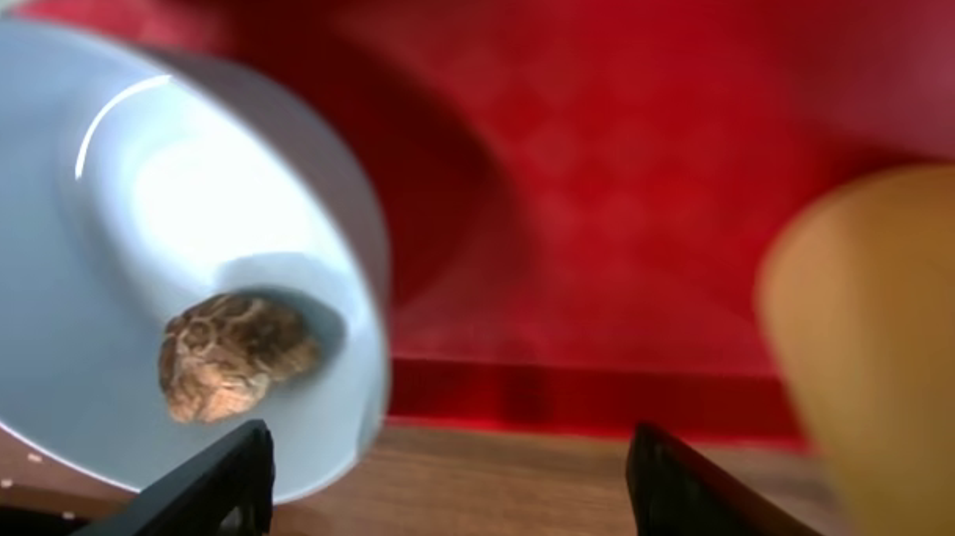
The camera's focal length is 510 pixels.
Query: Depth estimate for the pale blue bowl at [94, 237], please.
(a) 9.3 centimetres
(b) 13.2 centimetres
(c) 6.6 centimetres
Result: (b)
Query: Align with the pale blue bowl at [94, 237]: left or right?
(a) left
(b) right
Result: (a)
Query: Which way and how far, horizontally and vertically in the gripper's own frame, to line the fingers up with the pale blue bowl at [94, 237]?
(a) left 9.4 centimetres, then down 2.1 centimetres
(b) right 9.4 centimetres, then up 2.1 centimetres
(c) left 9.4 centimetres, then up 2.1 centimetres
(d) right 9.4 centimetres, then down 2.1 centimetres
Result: (c)
